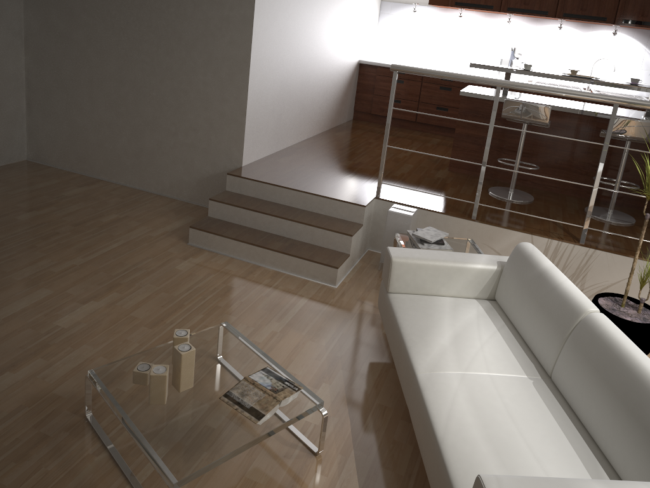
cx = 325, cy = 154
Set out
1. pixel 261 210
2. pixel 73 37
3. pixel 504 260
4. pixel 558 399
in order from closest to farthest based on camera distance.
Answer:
pixel 558 399
pixel 504 260
pixel 261 210
pixel 73 37

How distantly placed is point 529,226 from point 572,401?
203cm

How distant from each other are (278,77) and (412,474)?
11.7 feet

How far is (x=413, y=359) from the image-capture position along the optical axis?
2.48m

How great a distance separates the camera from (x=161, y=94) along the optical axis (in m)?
4.96

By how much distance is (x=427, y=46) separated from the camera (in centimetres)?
757

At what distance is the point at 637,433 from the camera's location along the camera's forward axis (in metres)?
1.88

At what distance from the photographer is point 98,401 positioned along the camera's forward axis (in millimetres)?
2537

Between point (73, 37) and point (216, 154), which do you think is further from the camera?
point (73, 37)

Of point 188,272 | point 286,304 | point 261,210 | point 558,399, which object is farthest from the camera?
point 261,210

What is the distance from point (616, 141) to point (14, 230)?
4952 mm

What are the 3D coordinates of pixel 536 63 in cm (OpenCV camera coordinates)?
(271, -117, 711)

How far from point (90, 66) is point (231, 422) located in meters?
4.01

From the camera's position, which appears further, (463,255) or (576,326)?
(463,255)

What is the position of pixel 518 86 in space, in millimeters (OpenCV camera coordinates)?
(1346, -477, 3857)

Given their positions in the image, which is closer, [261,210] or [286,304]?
[286,304]

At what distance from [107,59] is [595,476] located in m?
4.77

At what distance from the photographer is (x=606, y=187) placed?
16.3ft

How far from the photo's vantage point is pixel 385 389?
2.84m

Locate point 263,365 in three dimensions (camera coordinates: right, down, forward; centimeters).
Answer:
(-28, 95, 252)

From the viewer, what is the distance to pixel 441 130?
7.12m

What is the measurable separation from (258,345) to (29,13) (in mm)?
4124

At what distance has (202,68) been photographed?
187 inches
